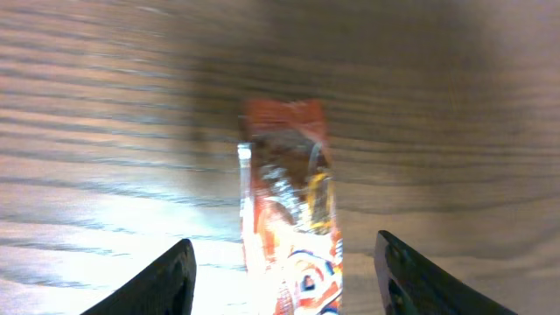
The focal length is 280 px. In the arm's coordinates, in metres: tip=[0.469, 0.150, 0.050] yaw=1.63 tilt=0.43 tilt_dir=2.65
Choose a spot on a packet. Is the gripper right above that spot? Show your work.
Packet: at (290, 232)
Going straight down, the gripper lands at: (259, 228)
Gap right in the picture ≈ 0.014 m
Gap up in the picture ≈ -0.002 m
Picture right, in the arm's axes = (cos(yaw), sin(yaw)) = (cos(1.63), sin(1.63)) = (-0.059, 0.998)
Picture up, in the arm's axes = (-sin(yaw), cos(yaw)) = (-0.998, -0.059)
Move = gap right × picture right + gap up × picture up = 0.014 × (-0.059, 0.998) + (-0.002) × (-0.998, -0.059) = (0.001, 0.014) m
Target = tip + move = (0.469, 0.150) + (0.001, 0.014) = (0.470, 0.164) m
Distance to move = √(0.001² + 0.014²) = 0.014 m
Lined up (within 0.02 m)? 0.014 < 0.02, so yes
